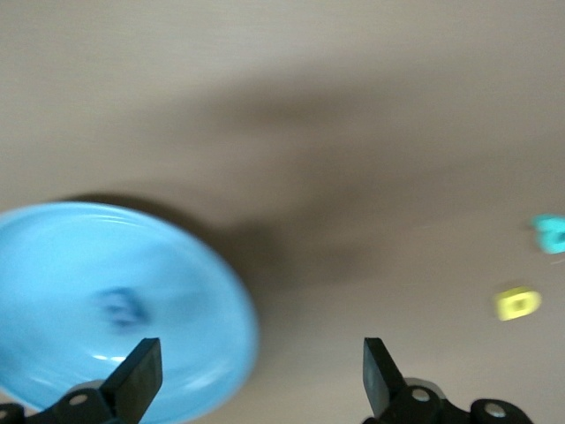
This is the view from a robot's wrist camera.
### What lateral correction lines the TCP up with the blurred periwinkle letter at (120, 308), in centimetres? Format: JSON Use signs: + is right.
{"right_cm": -10.7}

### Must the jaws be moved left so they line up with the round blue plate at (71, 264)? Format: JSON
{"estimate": true}

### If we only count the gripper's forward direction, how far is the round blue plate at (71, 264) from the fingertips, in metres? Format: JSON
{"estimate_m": 0.069}

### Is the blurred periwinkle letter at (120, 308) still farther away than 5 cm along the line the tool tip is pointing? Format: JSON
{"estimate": true}

